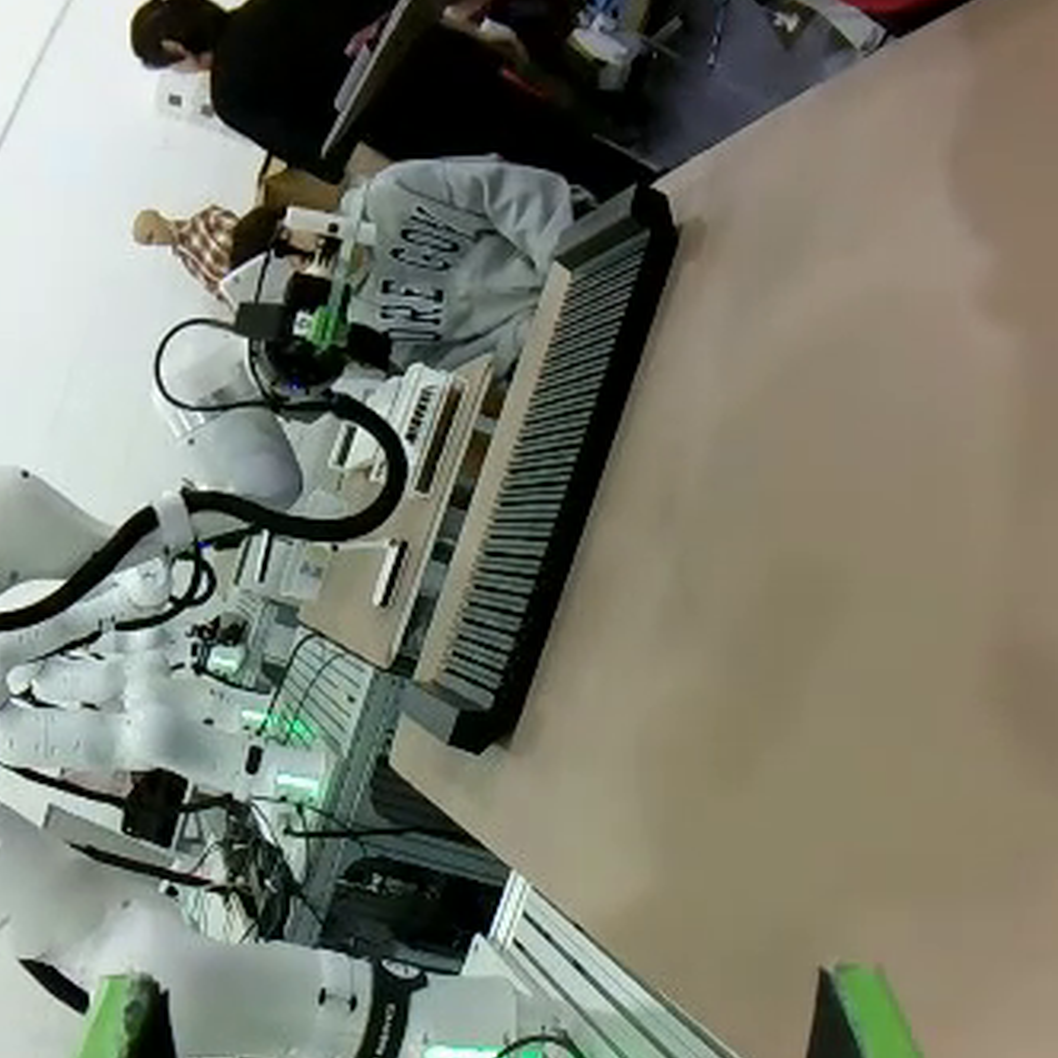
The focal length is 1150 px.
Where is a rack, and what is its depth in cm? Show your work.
Pixel: (552, 450)
Opposite edges: (447, 745), (639, 187)
Size in the image = √((639 - 447)² + (745 - 187)²) = 590 px
Physical size ≈ 48.0 cm
Distance = focal length · physical size / size in the image = 1150 · 48.0 / 590 = 93.6 cm
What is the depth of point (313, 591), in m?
2.949
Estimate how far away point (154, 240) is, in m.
4.809
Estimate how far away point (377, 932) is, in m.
2.566
